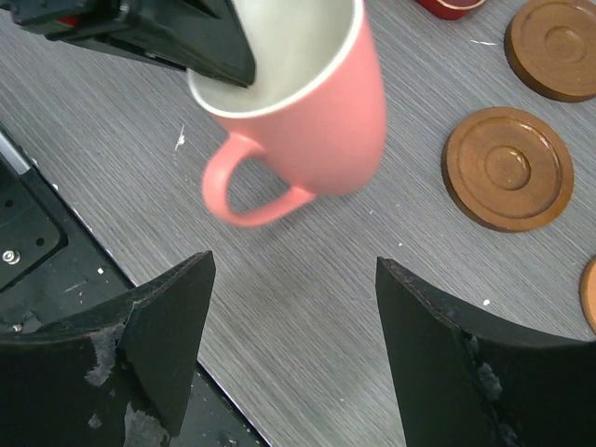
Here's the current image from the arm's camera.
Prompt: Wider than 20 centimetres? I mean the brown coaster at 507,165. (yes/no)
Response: No.

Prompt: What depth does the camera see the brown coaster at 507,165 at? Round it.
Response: 12 inches.

